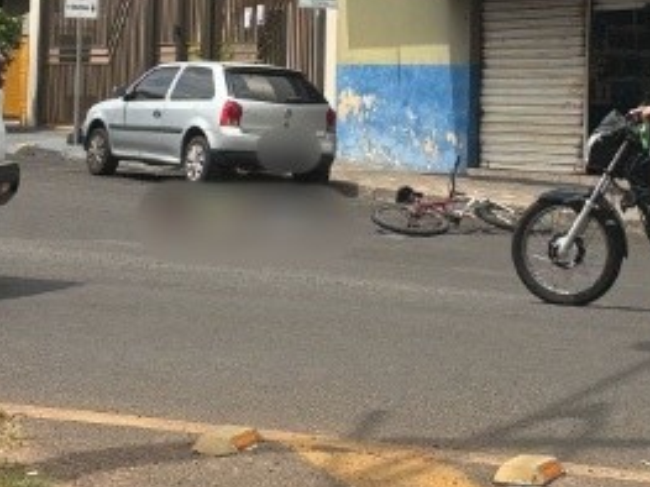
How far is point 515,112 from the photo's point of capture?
15.8 metres

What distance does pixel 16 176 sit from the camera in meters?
7.42

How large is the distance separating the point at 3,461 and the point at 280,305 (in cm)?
281

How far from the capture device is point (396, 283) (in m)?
7.36

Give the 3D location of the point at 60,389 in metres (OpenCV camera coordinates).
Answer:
(-0.68, 0.37, 4.90)

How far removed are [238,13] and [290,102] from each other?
29.7ft

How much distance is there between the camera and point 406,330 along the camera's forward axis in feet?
20.0

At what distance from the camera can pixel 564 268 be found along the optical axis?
690cm

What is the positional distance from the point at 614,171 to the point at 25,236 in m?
3.20

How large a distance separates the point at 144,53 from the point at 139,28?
881 millimetres

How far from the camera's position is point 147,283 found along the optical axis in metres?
7.24

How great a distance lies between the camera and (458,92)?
16.3 metres

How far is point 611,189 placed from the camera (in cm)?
683

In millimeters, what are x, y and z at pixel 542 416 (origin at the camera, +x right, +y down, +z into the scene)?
(532, 421, 4564)

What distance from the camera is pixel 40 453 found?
4001mm

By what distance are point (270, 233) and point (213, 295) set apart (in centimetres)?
334

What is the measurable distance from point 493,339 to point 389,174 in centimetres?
595

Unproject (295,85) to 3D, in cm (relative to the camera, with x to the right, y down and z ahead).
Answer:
(-13, -71, 834)
